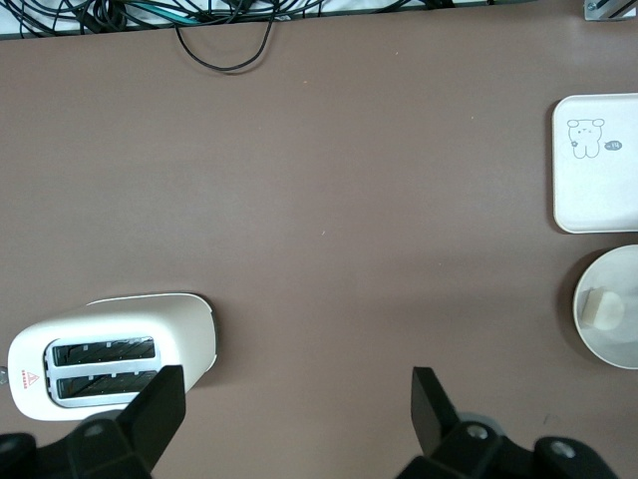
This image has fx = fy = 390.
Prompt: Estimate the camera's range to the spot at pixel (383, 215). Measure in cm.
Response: Somewhere near 62.8 cm.

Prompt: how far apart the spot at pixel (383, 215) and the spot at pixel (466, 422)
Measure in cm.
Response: I get 52.8 cm.

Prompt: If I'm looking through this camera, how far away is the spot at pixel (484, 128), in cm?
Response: I'd say 62.3 cm.

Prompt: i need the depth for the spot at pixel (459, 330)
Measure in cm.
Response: Depth: 63.2 cm.

